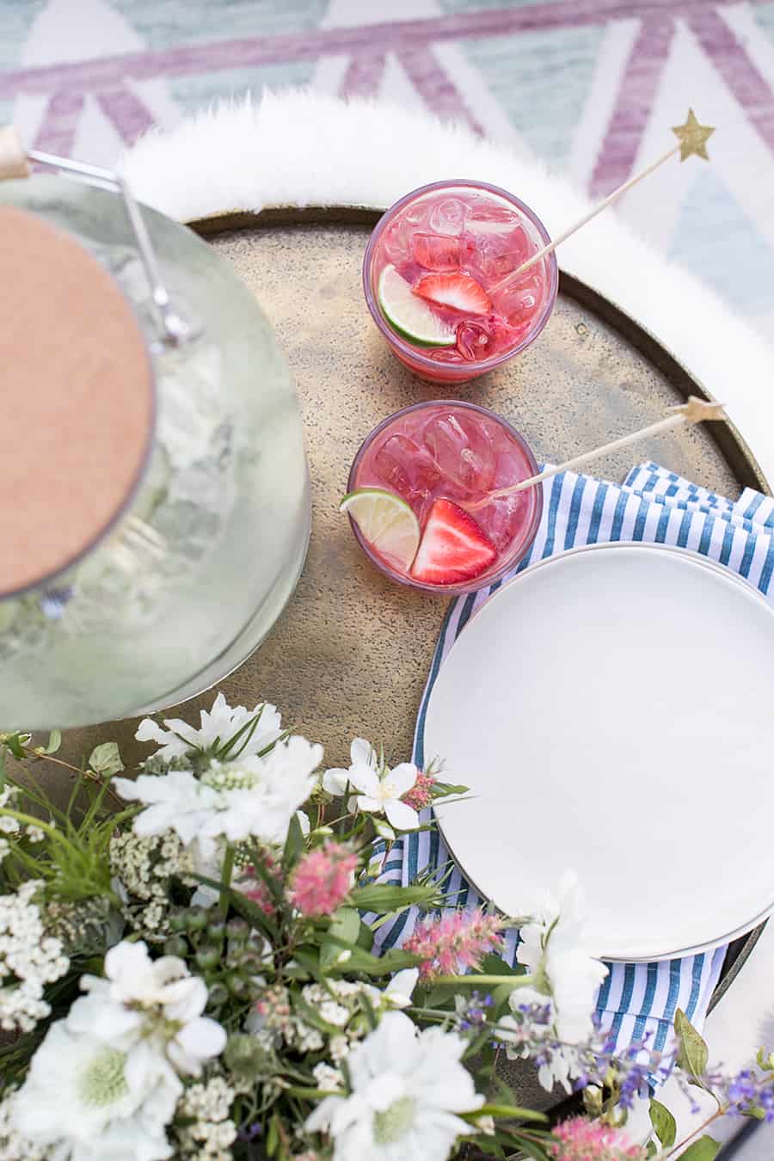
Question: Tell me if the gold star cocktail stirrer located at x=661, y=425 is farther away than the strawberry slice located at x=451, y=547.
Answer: no

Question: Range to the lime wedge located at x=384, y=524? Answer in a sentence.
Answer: The lime wedge located at x=384, y=524 has a depth from the camera of 65.9 centimetres.

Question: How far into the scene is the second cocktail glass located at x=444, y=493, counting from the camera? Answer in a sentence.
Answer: The distance between the camera and the second cocktail glass located at x=444, y=493 comes out to 67.2 centimetres.

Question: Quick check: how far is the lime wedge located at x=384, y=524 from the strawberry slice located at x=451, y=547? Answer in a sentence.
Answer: The lime wedge located at x=384, y=524 and the strawberry slice located at x=451, y=547 sit about 3.2 centimetres from each other.

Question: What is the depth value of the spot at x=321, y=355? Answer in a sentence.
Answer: In this image, the depth of the spot at x=321, y=355 is roughly 71.5 centimetres.

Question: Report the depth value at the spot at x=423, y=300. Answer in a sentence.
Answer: The spot at x=423, y=300 appears at a camera distance of 67.7 centimetres.

